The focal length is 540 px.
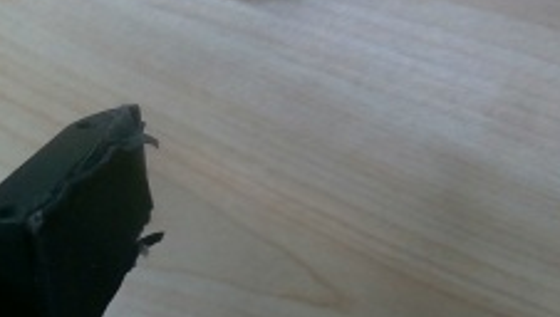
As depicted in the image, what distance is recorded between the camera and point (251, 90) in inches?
5.18

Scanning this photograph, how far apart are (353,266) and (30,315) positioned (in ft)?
0.251

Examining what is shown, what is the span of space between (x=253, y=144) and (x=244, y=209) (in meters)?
0.015

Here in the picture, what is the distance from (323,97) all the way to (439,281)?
5.1cm

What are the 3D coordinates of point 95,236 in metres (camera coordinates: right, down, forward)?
(-0.026, 0.011, 0.079)

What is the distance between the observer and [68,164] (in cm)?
7.7

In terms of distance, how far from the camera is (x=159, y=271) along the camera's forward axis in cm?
13.1

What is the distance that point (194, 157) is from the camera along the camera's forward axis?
0.132 m

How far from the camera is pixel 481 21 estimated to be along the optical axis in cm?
12.9

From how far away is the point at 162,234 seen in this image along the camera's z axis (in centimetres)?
13.1

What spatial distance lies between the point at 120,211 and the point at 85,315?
0.016 meters

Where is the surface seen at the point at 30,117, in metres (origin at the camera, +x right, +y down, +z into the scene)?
(-0.060, -0.010, 0.134)

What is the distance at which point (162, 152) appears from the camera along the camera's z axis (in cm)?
13.2

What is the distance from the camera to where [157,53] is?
0.133 meters

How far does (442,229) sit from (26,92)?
10.6 centimetres

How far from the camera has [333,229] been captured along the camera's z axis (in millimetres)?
129

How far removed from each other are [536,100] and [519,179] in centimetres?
2.0

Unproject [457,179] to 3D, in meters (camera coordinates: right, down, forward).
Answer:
(0.043, 0.005, 0.128)
